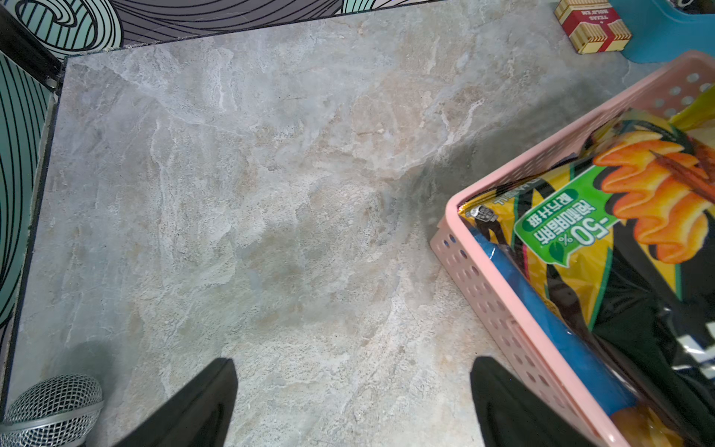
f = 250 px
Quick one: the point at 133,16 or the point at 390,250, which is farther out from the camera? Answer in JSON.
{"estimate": "point at 133,16"}
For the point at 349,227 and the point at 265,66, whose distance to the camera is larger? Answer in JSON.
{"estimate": "point at 265,66"}
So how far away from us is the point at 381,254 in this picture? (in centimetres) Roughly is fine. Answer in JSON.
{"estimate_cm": 26}
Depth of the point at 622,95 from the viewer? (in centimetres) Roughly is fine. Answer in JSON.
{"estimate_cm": 23}
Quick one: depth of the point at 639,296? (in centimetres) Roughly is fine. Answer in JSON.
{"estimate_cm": 15}
